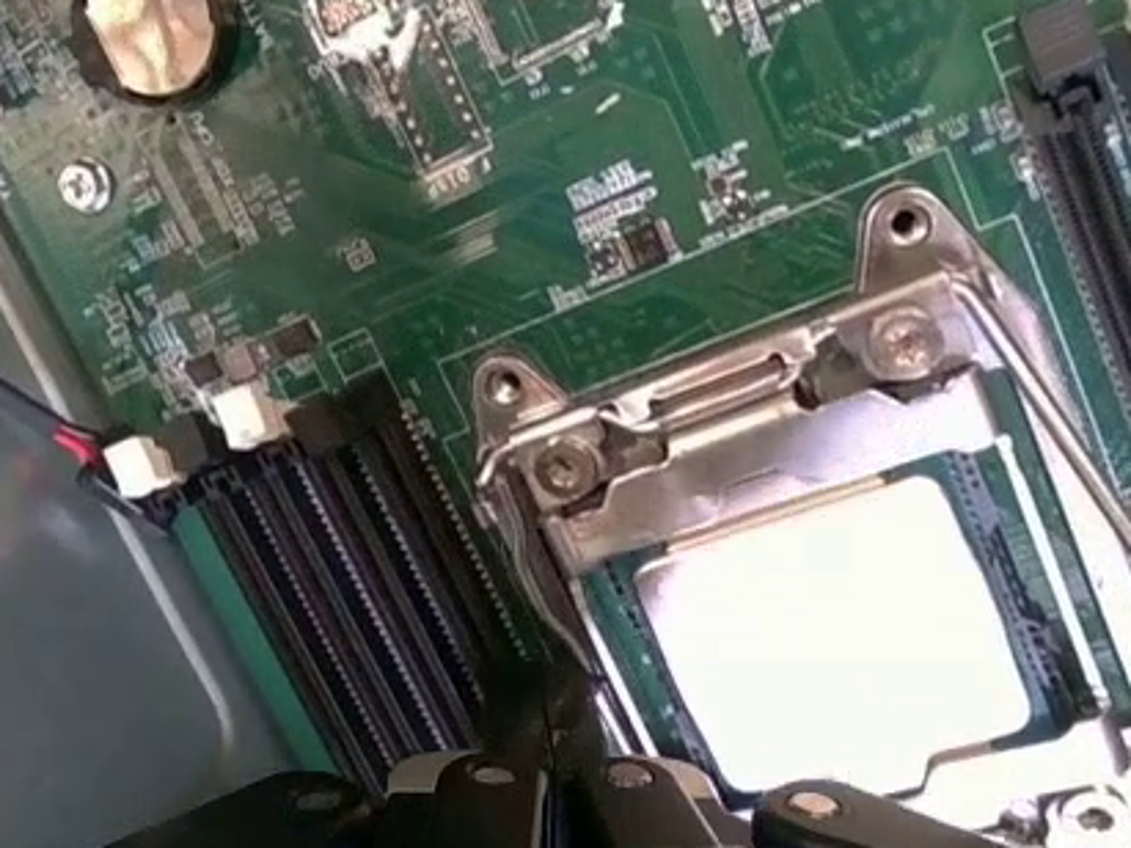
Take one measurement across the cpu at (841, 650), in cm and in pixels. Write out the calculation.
Physical span ≈ 4.3 cm
Opposite edges: (688, 707), (993, 595)
Span in pixels = √((993 − 688)² + (707 − 595)²) = 325 px
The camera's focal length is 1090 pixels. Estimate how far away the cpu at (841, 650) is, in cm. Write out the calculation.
Depth = focal length × physical span ÷ span in pixels = 1090 × 4.3 ÷ 325 = 14.4 cm
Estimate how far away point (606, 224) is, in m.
0.145
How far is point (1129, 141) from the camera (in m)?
0.122
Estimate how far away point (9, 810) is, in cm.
13.7
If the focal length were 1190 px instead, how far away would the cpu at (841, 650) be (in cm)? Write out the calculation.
Depth = focal length × physical span ÷ span in pixels = 1190 × 4.3 ÷ 325 = 15.7 cm
